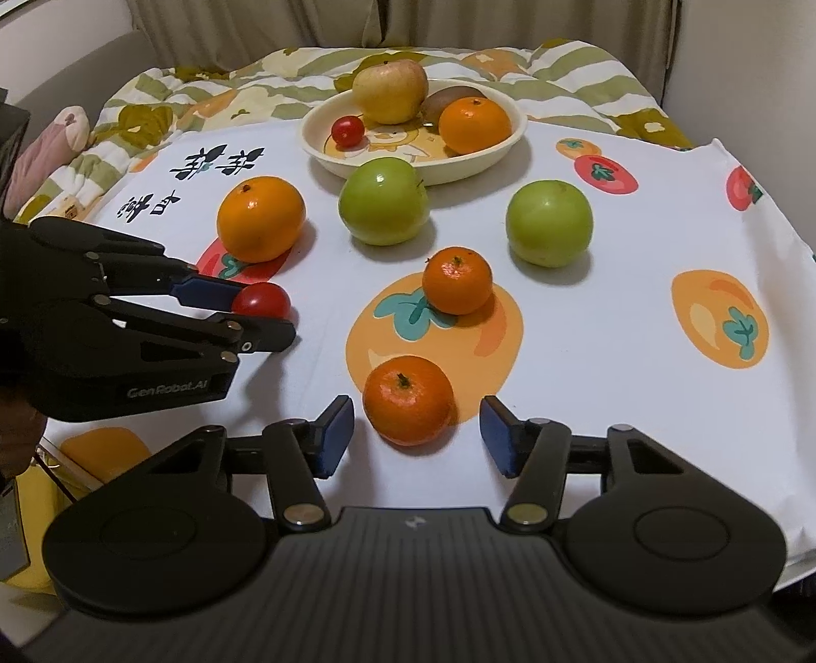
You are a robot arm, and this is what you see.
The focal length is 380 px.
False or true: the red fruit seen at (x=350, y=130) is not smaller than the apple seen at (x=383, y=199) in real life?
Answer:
false
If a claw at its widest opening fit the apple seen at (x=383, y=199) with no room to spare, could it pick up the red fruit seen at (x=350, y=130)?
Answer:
yes
